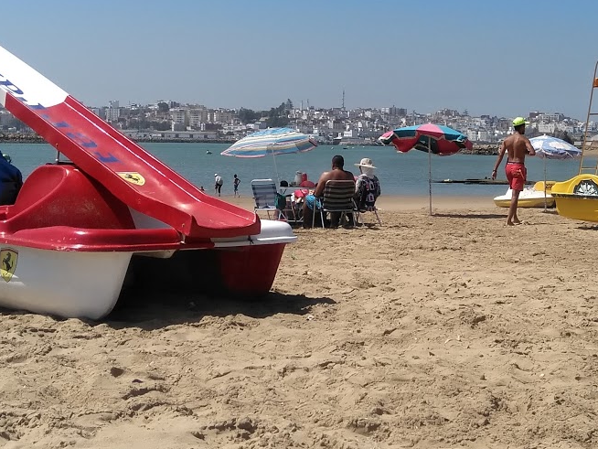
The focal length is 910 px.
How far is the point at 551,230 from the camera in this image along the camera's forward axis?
14.1m

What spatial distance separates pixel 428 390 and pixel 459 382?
21 centimetres

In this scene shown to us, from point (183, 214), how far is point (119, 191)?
56 centimetres

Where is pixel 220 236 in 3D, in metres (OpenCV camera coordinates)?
(-0.55, 0.07, 6.49)

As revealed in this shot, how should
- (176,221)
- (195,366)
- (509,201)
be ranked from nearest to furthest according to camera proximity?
(195,366), (176,221), (509,201)

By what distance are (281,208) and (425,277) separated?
6973 mm

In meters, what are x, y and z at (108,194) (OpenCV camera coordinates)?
(-1.39, -0.23, 6.74)

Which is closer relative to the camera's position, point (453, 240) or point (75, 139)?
point (75, 139)

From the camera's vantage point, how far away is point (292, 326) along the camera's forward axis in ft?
21.3

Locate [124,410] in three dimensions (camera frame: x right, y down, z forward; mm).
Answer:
(-848, 898, 4625)

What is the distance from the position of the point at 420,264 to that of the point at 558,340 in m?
3.80

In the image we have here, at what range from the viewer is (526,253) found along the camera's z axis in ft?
35.0

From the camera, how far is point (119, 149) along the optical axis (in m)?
6.97

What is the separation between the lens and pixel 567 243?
39.3 feet

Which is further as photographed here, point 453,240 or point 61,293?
point 453,240

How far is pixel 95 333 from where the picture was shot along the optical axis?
628 cm

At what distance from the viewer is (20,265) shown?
6.71 metres

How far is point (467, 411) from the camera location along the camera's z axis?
14.9ft

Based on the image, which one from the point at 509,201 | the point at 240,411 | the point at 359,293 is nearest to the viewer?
the point at 240,411

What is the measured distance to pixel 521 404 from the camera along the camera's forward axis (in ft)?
15.2

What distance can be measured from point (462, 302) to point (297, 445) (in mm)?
3287

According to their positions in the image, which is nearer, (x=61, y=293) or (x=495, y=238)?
(x=61, y=293)

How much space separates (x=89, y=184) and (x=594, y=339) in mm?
3663
